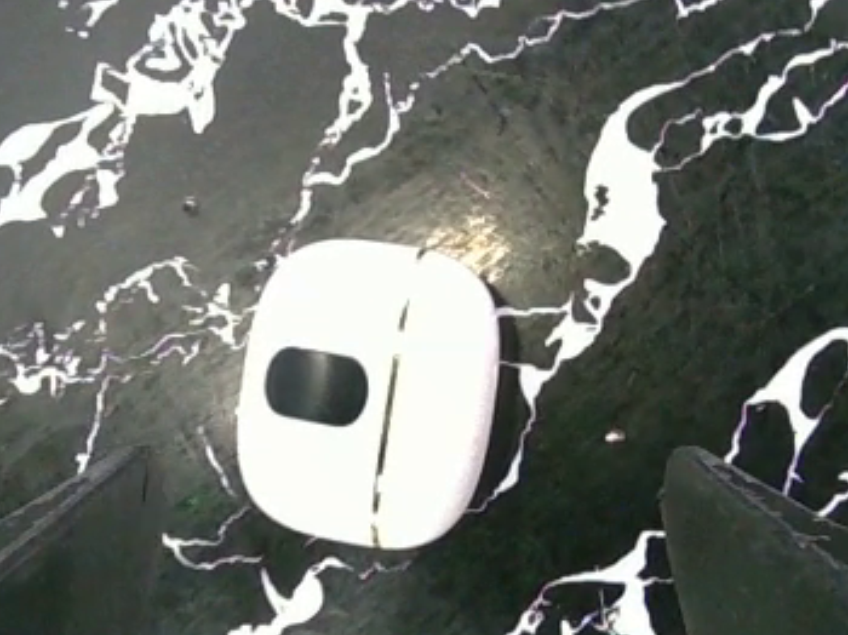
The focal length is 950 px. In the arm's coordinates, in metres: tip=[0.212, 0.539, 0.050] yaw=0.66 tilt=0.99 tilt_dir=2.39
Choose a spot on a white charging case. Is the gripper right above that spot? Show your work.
White charging case: at (371, 350)
Spot straight below the gripper: (422, 469)
Offset right in the image ≈ -0.008 m
Offset up in the image ≈ 0.020 m
Image right, in the arm's axes = (cos(yaw), sin(yaw)) = (cos(0.66), sin(0.66)) = (0.790, 0.613)
Image up, in the arm's axes = (-sin(yaw), cos(yaw)) = (-0.613, 0.790)
Move = offset right · image right + offset up · image up = -0.008 · (0.790, 0.613) + 0.020 · (-0.613, 0.790) = (-0.019, 0.011) m
New position = tip + move = (0.212, 0.539) + (-0.019, 0.011) = (0.193, 0.550) m
Distance to move = √((-0.019)² + 0.011²) = 0.022 m
Lined up (within 0.02 m)? 0.022 ≥ 0.02, so no
